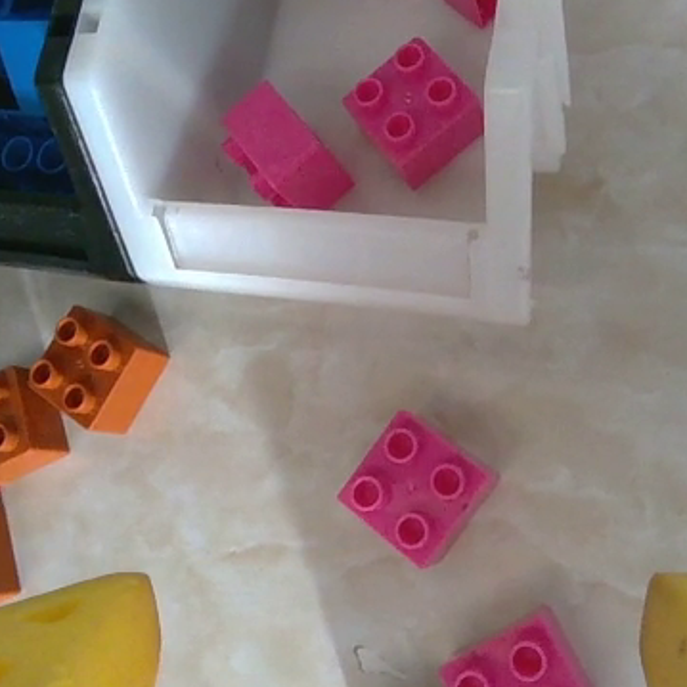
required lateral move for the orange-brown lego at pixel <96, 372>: Left
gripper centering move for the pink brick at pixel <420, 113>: Right by 1 cm / up by 3 cm
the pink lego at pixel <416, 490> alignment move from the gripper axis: Right by 1 cm / down by 6 cm
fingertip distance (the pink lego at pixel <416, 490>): 11 cm
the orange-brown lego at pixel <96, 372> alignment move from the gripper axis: Left by 10 cm / down by 5 cm
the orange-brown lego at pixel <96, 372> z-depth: 24 cm
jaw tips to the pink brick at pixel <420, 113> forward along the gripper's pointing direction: 16 cm
